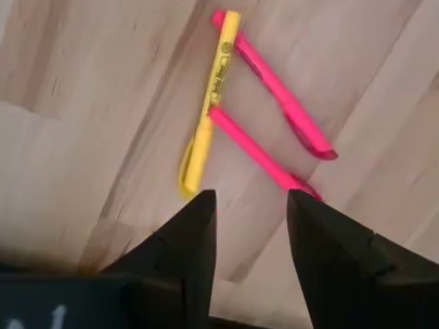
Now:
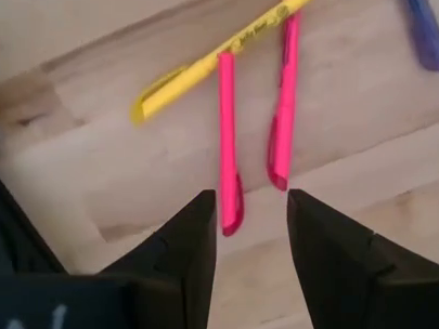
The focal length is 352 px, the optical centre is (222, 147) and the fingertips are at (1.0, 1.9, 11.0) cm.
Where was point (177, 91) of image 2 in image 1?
[201, 157]
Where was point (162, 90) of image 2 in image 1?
[190, 167]
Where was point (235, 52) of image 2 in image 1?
[217, 102]
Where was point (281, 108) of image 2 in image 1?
[284, 106]
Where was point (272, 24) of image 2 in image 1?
[227, 61]
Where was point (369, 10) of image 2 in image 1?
out of view
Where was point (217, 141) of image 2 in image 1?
[255, 165]
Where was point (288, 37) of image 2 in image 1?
[246, 55]
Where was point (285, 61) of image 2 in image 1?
[258, 73]
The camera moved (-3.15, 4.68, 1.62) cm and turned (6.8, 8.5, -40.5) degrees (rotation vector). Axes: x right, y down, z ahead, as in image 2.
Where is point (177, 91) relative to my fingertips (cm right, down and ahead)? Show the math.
In image 1: (201, 157)
Lens distortion: small
With the camera's turn undone = (201, 157) rotated by (-6.8, -8.5, 40.5) degrees = (136, 162)
Parallax in y = 162 - 91 = 71 px
Pixels from centre = 162 - 147 = 15 px
Depth = (focal length * move down - pixels from centre * move ahead) / parallax = (352 * 4.68 - 15 * 1.62) / 71 = (1647.36 - 24.3) / 71 = 1623.06 / 71 = 22.9 cm
Right of the camera = (x - centre x) * depth / focal length = (177 - 222) * 22.9 / 352 = -2.9 cm
Down from the camera = (y - centre y) * depth / focal length = (91 - 147) * 22.9 / 352 = -3.6 cm
Offset = (right, down, depth) - fingertips = (-2.9, -3.6, 22.9) - (1.0, 1.9, 11.0) = (-3.9, -5.5, 11.9) cm
If I closed now, would that point be between the fingertips? no
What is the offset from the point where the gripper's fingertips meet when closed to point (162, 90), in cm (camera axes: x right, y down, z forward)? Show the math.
In image 1: (190, 167)
Lens distortion: small
With the camera's turn undone = (190, 167) rotated by (-6.8, -8.5, 40.5) degrees = (120, 162)
Parallax in y = 162 - 90 = 72 px
Pixels from centre = 162 - 147 = 15 px
Depth = (focal length * move down - pixels from centre * move ahead) / parallax = (352 * 4.68 - 15 * 1.62) / 72 = (1647.36 - 24.3) / 72 = 1623.06 / 72 = 22.5 cm
Right of the camera = (x - centre x) * depth / focal length = (162 - 222) * 22.5 / 352 = -3.8 cm
Down from the camera = (y - centre y) * depth / focal length = (90 - 147) * 22.5 / 352 = -3.6 cm
Offset = (right, down, depth) - fingertips = (-3.8, -3.6, 22.5) - (1.0, 1.9, 11.0) = (-4.8, -5.5, 11.5) cm
If I closed now, would that point be between the fingertips? no
